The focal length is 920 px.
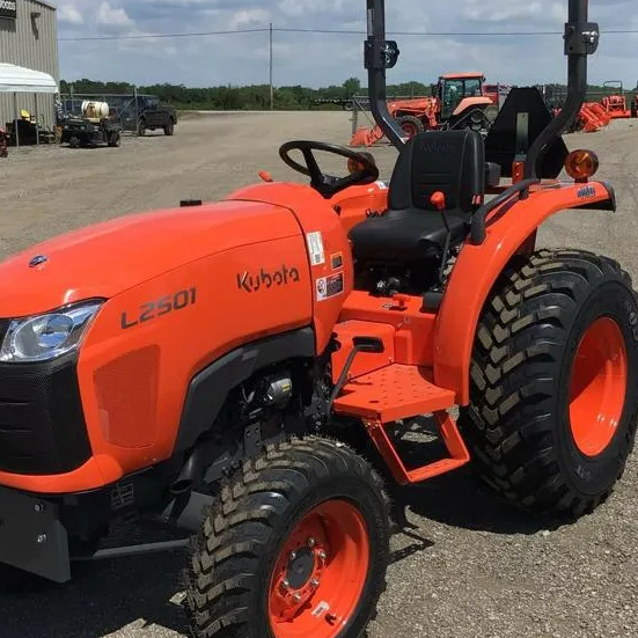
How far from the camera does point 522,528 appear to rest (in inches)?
146

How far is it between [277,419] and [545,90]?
78.5 inches

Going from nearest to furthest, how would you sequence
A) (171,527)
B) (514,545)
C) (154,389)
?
1. (154,389)
2. (171,527)
3. (514,545)

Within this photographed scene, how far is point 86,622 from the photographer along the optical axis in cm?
309

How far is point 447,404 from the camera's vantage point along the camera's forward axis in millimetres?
3259

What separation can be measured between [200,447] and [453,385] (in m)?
1.01

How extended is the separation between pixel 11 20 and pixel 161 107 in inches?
247

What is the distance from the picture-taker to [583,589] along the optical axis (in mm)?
3250

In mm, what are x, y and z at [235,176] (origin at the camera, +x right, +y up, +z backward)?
(-1704, 2911, -18754)

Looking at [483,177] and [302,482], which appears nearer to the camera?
[302,482]

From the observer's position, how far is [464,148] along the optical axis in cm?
374

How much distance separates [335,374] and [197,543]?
1021 millimetres

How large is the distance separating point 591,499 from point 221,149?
24053 mm

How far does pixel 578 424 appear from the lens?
402 centimetres

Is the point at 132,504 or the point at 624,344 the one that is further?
the point at 624,344

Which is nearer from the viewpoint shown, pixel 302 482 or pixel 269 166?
pixel 302 482

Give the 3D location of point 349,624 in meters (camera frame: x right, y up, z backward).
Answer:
(0.09, -0.92, -2.78)

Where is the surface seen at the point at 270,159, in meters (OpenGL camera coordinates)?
(-1.17, 3.85, -22.13)

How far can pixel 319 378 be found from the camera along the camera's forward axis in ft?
10.5

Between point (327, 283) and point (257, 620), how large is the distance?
3.75 feet

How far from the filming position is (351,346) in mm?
3426

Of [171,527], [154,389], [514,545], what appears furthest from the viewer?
[514,545]

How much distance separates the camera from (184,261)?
2614 millimetres
